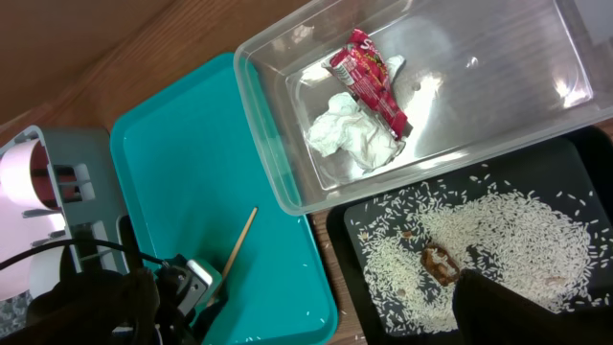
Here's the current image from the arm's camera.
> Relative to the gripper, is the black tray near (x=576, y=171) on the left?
no
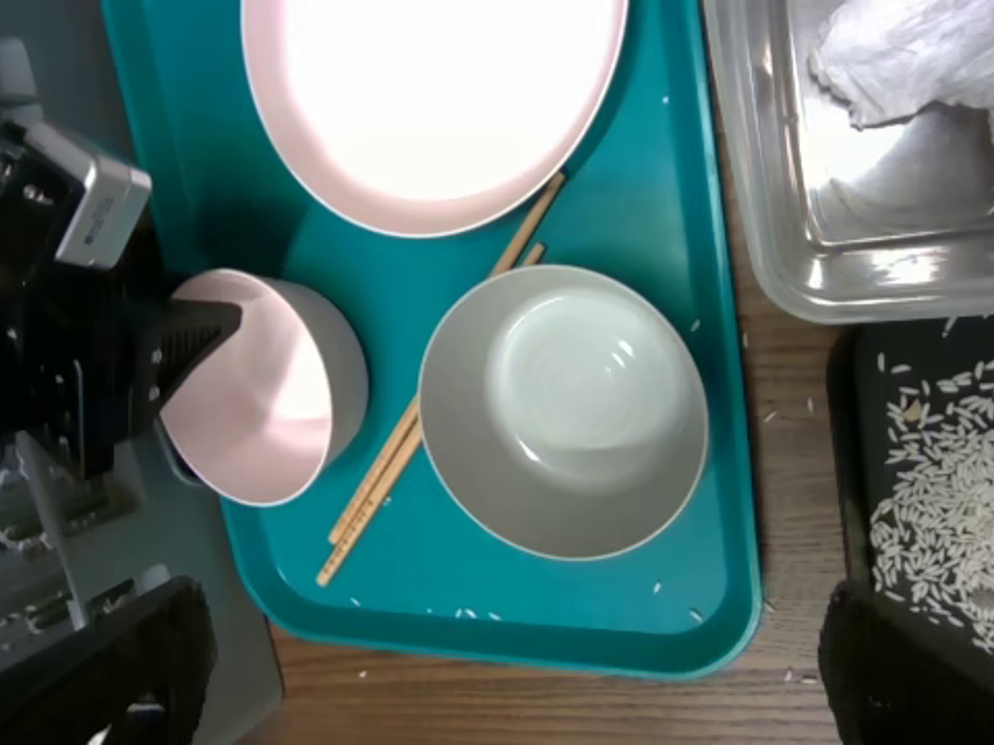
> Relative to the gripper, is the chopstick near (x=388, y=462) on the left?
yes
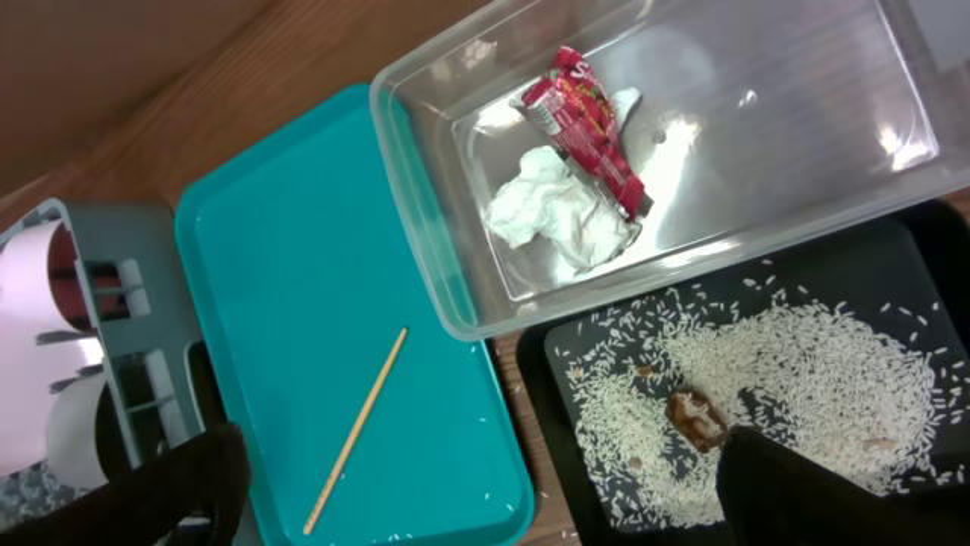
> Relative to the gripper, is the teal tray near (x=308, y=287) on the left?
yes
